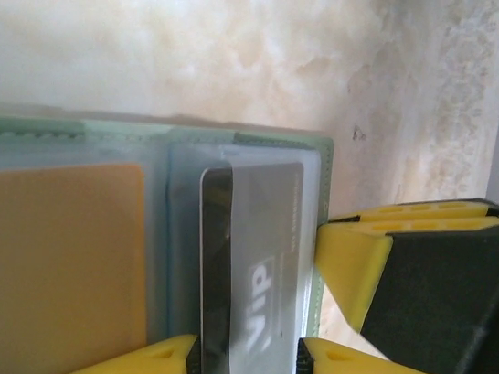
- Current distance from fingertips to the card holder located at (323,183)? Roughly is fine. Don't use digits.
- Eight centimetres
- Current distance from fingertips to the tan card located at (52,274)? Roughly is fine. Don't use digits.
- Five centimetres
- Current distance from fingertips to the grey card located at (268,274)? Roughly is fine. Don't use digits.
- Three centimetres
